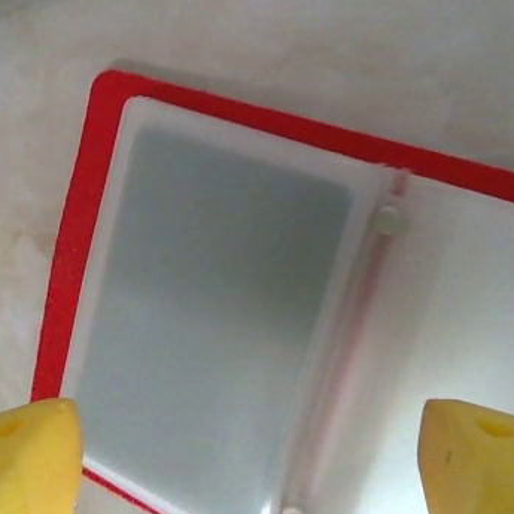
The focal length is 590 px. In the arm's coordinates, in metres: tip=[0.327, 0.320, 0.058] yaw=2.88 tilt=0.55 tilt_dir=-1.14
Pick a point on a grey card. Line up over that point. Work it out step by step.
Grey card: at (210, 306)
Going straight down, the gripper lands at: (312, 362)
Error right in the image ≈ -0.024 m
Error up in the image ≈ 0.011 m
Image right, in the arm's axes = (cos(yaw), sin(yaw)) = (cos(2.88), sin(2.88)) = (-0.966, 0.259)
Image up, in the arm's axes = (-sin(yaw), cos(yaw)) = (-0.259, -0.966)
Move = error right × image right + error up × image up = -0.024 × (-0.966, 0.259) + 0.011 × (-0.259, -0.966) = (0.020, -0.017) m
Goal = tip + move = (0.327, 0.320) + (0.020, -0.017) = (0.347, 0.303) m
Distance to move = √(0.020² + (-0.017)²) = 0.026 m
Lined up to begin with (within 0.02 m)? 0.026 ≥ 0.02, so no
